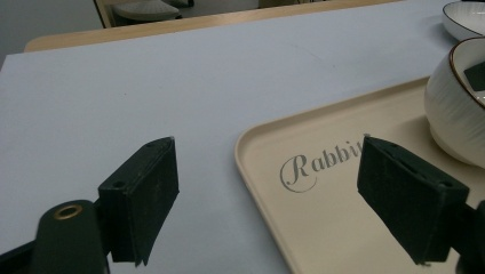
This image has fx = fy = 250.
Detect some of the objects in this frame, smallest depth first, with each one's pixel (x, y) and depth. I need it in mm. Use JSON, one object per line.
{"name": "white bowl", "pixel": [455, 113], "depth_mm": 174}
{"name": "beige tray", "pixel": [300, 171], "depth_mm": 201}

